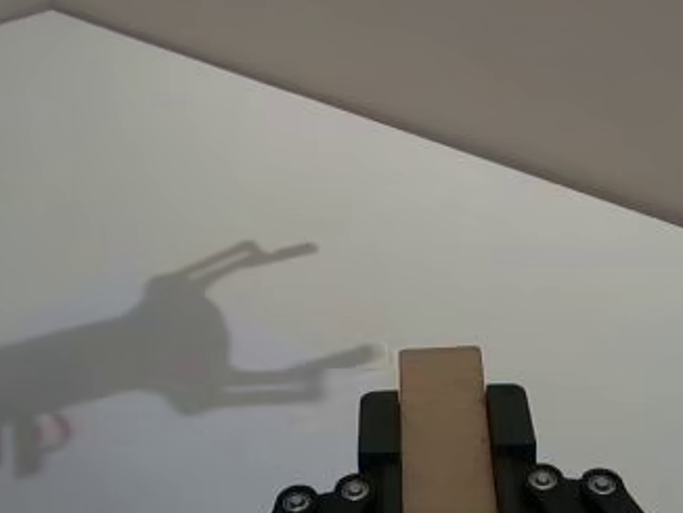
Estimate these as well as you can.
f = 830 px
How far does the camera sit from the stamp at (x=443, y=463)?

154 mm.

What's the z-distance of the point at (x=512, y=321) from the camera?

372 mm.

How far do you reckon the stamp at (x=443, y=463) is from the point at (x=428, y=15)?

378 mm.

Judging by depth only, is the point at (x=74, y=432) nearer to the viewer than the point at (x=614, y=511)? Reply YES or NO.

NO.

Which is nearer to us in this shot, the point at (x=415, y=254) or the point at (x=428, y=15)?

The point at (x=415, y=254).

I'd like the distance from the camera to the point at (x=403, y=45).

507 mm.

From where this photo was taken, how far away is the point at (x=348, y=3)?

523 mm.

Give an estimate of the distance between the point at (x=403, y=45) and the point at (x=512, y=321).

214 mm.

